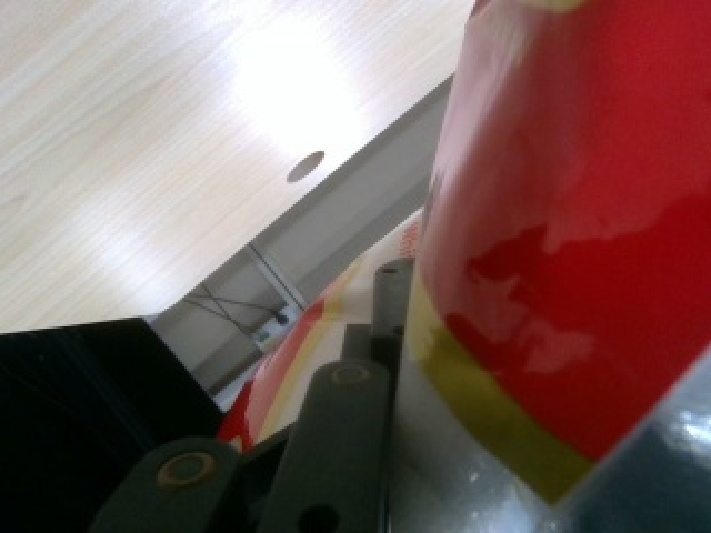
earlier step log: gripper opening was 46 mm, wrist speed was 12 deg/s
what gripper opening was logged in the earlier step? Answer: 46 mm
What is the distance between the camera and the spot at (89, 161)? Answer: 30.0 centimeters
Say how far the spot at (638, 212) is from the spot at (12, 425). Answer: 83.7 centimeters
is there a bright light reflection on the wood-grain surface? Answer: Yes, a bright glare spot.
From the camera's point of view, is the spot at (21, 236) or the spot at (689, 198) farther away? Answer: The spot at (21, 236)
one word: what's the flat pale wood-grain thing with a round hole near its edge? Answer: Table
Need depth of the spot at (638, 212) from the camera. Answer: 5.5 centimeters
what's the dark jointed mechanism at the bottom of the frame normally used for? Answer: It's a gripper, used for grasping and holding objects.
